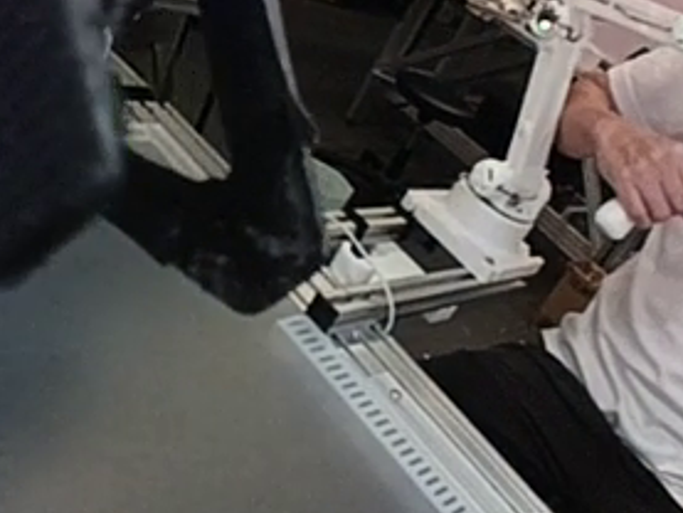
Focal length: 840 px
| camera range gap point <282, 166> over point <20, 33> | 61 mm. |
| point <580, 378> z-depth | 1013 mm. |
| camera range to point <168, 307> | 676 mm. |
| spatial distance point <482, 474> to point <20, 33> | 701 mm. |
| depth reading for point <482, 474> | 706 mm. |
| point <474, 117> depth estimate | 3210 mm. |
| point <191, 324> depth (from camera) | 672 mm. |
